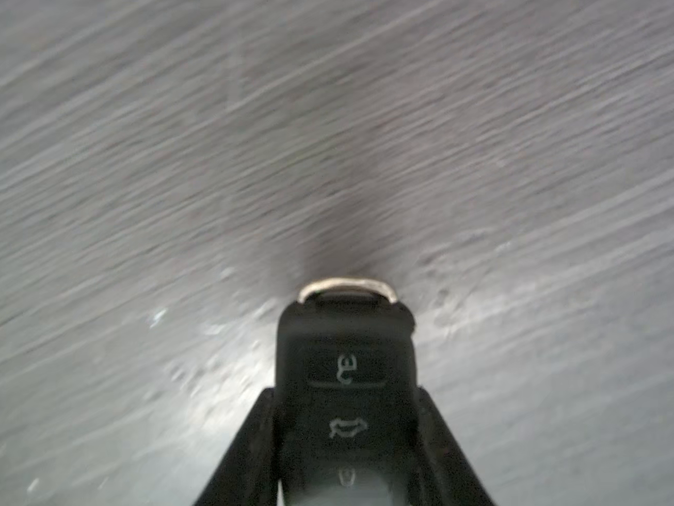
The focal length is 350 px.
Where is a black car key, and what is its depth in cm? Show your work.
Position in the image: (347, 371)
Opposite edges: (275, 396), (417, 396)
Size in the image = 417 − 275 = 142 px
Actual size ≈ 3.1 cm
Distance = focal length × actual size / size in the image = 350 × 3.1 / 142 = 7.6 cm
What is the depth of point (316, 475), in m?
0.073
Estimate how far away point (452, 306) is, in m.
0.120
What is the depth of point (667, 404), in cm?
12.9
